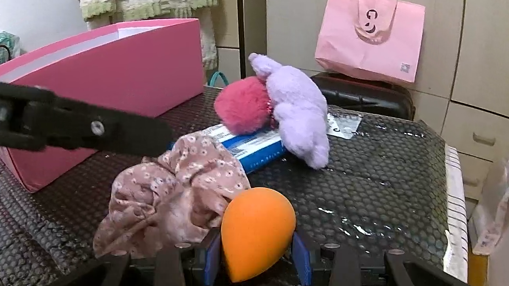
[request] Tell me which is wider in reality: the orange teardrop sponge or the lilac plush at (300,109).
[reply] the lilac plush
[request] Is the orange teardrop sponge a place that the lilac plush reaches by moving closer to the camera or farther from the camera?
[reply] closer
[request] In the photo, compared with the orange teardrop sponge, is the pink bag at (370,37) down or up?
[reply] up
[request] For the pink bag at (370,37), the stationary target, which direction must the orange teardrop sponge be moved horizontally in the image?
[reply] right
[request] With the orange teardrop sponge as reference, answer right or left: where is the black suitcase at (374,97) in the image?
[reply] right
